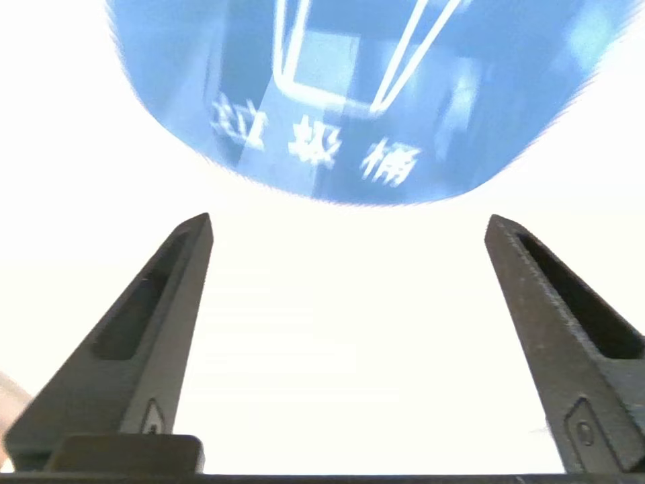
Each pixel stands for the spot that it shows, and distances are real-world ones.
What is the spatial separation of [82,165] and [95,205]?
0.020m

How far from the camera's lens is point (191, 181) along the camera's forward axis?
0.159 m

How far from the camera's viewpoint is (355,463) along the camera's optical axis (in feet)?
1.708

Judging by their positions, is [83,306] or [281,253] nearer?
[281,253]

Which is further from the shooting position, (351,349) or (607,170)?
(351,349)

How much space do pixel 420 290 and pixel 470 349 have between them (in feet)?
0.224

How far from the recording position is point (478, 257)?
7.26 inches

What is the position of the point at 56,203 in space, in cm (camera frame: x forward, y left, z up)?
(17.1, 10.5, 1.5)

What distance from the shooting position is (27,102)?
0.135 m

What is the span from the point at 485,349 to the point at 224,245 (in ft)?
0.508

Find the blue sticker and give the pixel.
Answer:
(354, 101)

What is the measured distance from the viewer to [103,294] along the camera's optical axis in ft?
0.727

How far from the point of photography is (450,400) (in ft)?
1.038

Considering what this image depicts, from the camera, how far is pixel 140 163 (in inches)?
6.10

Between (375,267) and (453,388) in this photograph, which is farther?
(453,388)

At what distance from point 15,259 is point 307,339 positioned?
0.149 meters

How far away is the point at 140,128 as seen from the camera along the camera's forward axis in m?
0.142

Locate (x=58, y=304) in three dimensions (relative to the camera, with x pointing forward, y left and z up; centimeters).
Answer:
(23.5, 14.4, -3.4)
